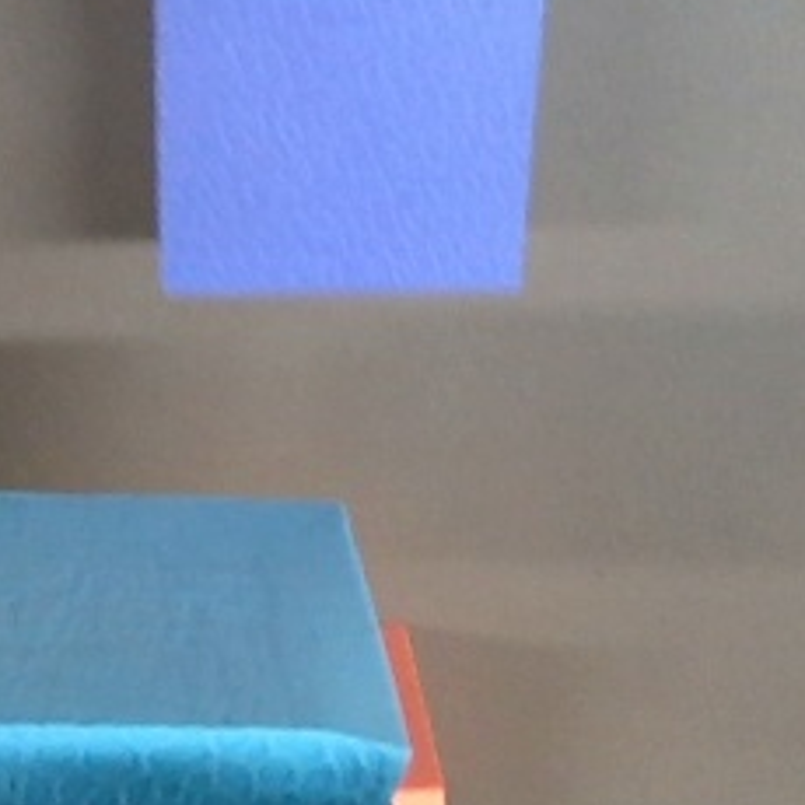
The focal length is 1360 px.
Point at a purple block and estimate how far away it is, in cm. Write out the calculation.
Position in the image: (344, 99)
Endpoints: (155, 103), (537, 103)
Size in the image = 537 - 155 = 382 px
Actual size ≈ 6.0 cm
Distance = focal length * actual size / size in the image = 1360 * 6.0 / 382 = 21.4 cm
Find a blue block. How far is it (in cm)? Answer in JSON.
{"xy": [96, 684], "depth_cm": 13.6}
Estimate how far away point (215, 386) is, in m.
0.30
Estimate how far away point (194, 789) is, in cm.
13.2
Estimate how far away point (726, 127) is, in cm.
27.6
